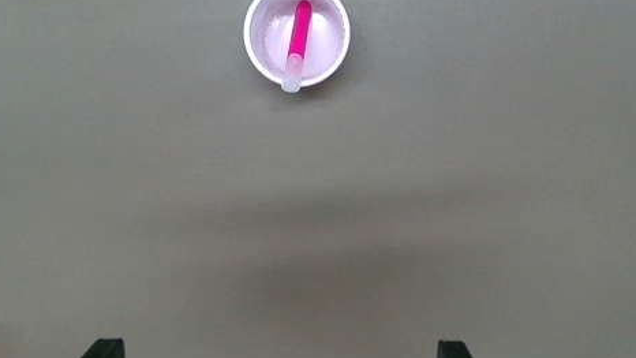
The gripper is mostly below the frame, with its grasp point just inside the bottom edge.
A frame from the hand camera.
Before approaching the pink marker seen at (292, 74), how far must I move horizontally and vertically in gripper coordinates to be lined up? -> 0.4 inches left; 4.0 inches up.
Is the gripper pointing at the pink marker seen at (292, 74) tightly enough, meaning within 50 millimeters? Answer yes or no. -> No.
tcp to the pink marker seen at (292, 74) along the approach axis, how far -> 11.7 inches.
